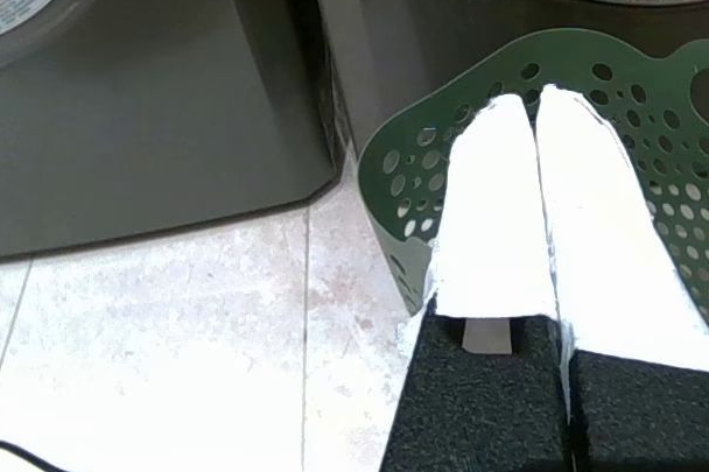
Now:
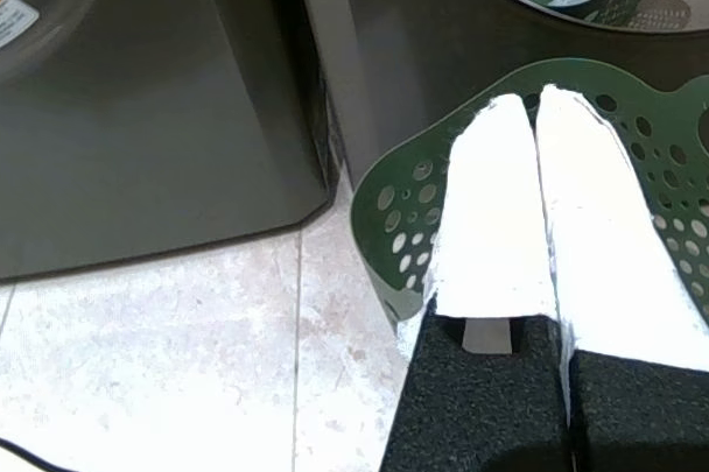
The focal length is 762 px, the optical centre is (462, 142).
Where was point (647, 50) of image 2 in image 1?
[643, 22]
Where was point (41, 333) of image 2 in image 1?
[58, 306]
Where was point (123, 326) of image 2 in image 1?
[137, 299]
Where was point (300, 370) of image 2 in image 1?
[309, 338]
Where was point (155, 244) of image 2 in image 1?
[168, 219]
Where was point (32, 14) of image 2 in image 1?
out of view
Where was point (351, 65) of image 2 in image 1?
[357, 40]
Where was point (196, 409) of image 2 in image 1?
[209, 376]
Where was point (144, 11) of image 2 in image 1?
out of view
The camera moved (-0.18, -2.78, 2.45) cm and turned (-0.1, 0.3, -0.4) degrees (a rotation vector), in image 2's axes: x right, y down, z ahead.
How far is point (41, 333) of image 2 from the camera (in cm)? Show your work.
Same point in image 1: (58, 306)
Lens distortion: small
With the camera's turn undone = (58, 306) rotated by (0.1, -0.3, 0.4) degrees = (52, 302)
Shift in y = 302 - 333 = -31 px
Pixels from centre = 302 - 142 = 160 px
Depth = (focal length · move down - pixels from centre · move ahead) / shift = (762 · (-2.78) - 160 · 2.45) / (-31) = (-2118.36 - 392) / (-31) = -2510.36 / (-31) = 81.0 cm
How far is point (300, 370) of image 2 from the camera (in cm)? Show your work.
Same point in image 1: (309, 338)
Lens distortion: small
With the camera's turn undone = (309, 338) rotated by (0.1, -0.3, 0.4) degrees = (304, 336)
Shift in y = 336 - 370 = -34 px
Pixels from centre = 336 - 142 = 194 px
Depth = (focal length · move down - pixels from centre · move ahead) / shift = (762 · (-2.78) - 194 · 2.45) / (-34) = (-2118.36 - 475.3) / (-34) = -2593.66 / (-34) = 76.3 cm
